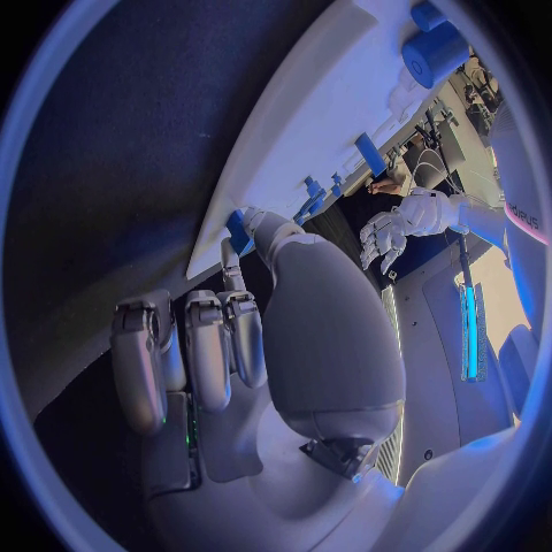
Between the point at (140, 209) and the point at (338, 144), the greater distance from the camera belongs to the point at (338, 144).
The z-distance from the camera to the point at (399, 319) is 1.736 m.
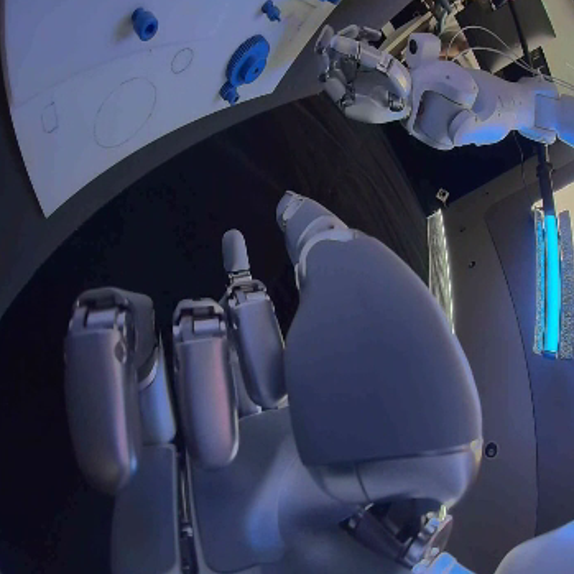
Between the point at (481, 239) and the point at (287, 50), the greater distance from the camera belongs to the point at (481, 239).
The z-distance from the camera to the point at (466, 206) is 1.963 m.
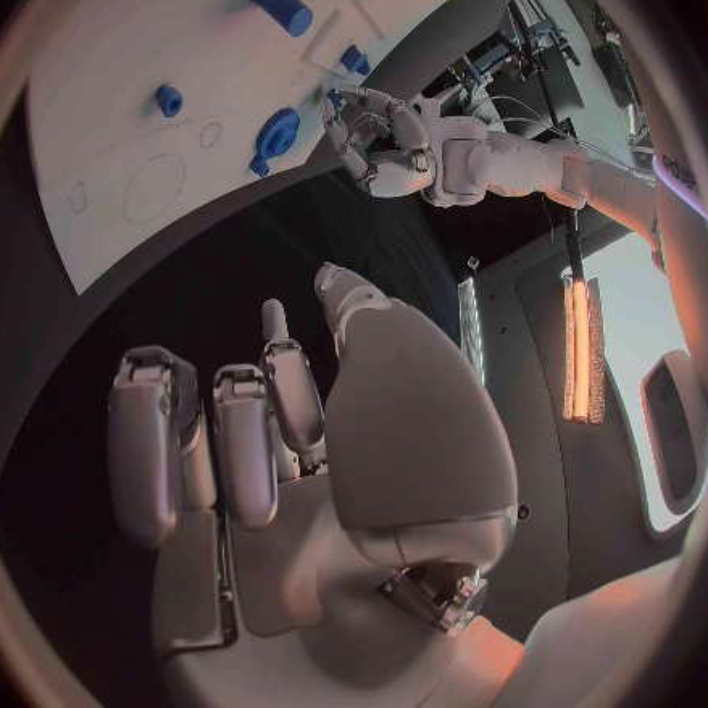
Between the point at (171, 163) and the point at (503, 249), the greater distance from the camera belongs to the point at (503, 249).
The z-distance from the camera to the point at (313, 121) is 0.255 m.
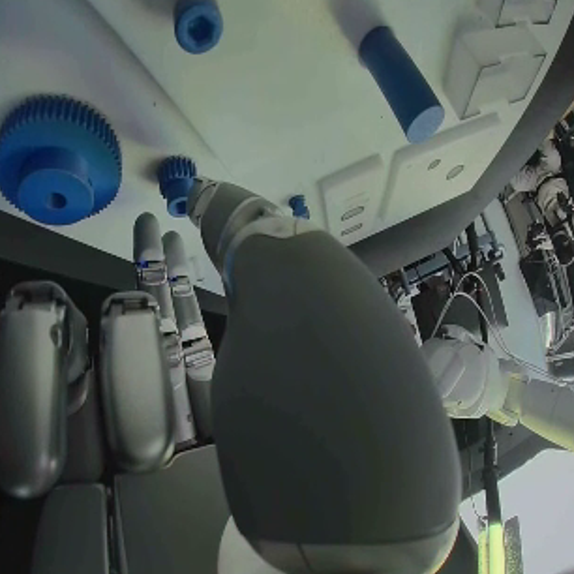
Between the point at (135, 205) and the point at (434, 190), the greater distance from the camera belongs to the point at (434, 190).
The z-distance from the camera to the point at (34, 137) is 0.059 m.
